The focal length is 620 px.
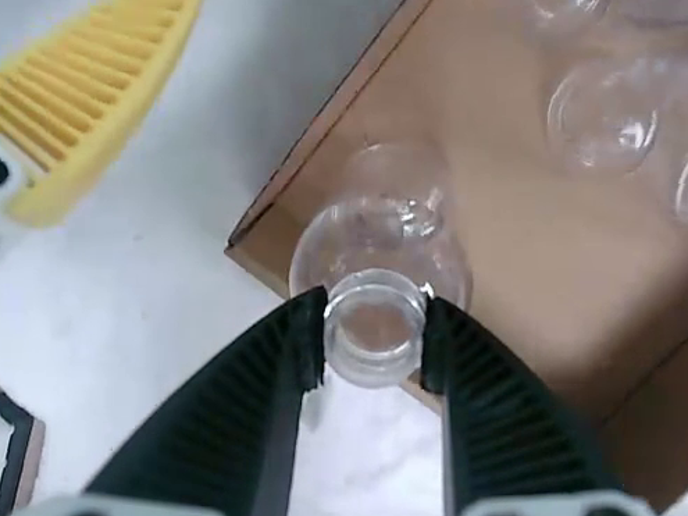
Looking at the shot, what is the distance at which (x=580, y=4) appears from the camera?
0.674 feet

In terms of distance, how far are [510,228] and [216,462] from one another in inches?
6.42

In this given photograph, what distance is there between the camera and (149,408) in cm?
25.9

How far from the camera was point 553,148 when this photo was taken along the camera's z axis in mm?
222

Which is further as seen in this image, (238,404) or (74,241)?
(74,241)

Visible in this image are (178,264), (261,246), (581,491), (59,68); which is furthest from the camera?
(178,264)

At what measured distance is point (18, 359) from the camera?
10.09 inches

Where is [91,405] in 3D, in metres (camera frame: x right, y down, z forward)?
(-0.100, 0.059, 0.259)

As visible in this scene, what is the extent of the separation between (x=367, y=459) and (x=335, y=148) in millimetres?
128

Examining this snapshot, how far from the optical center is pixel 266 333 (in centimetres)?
12.3

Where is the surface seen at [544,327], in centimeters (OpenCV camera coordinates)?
(7.7, 2.7, 23.7)

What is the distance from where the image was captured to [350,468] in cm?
26.1

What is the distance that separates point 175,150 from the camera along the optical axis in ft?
0.772

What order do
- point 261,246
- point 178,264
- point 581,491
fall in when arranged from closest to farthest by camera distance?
1. point 581,491
2. point 261,246
3. point 178,264

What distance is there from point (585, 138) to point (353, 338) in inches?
5.30

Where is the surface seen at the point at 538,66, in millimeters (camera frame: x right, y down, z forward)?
(68, -68, 216)

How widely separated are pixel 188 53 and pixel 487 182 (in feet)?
0.386

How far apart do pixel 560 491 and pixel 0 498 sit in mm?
254

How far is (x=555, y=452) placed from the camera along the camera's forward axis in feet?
0.302

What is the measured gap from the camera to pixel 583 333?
237 millimetres

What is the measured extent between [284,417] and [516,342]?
0.151 m

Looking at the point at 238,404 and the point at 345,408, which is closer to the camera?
the point at 238,404
